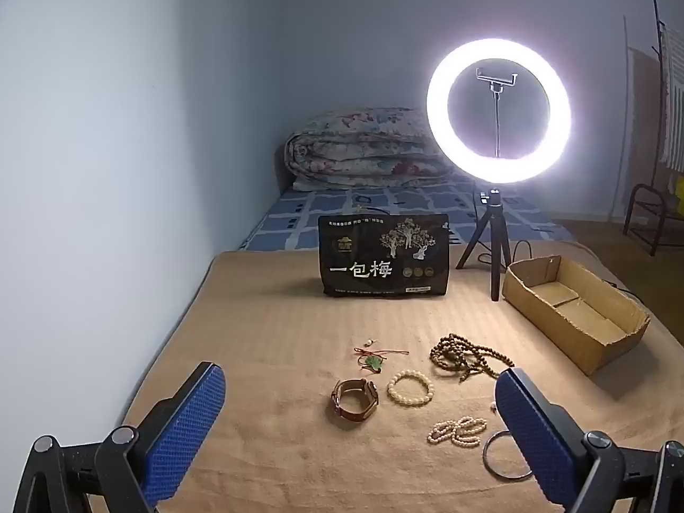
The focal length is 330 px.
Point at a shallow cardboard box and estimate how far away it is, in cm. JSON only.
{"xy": [593, 321], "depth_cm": 48.1}
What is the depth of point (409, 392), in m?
0.405
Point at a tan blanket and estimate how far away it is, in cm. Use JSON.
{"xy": [277, 479], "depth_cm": 29.9}
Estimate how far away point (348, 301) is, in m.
0.594
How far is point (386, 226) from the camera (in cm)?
56.9
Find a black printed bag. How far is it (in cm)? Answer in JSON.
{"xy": [372, 254], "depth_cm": 58.6}
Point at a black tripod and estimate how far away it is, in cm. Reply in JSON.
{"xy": [492, 216], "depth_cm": 57.1}
